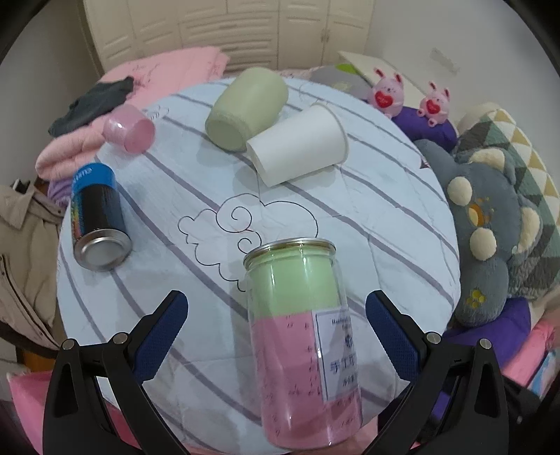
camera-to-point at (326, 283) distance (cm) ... 12
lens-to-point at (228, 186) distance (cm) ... 22
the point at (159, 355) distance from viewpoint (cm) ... 7
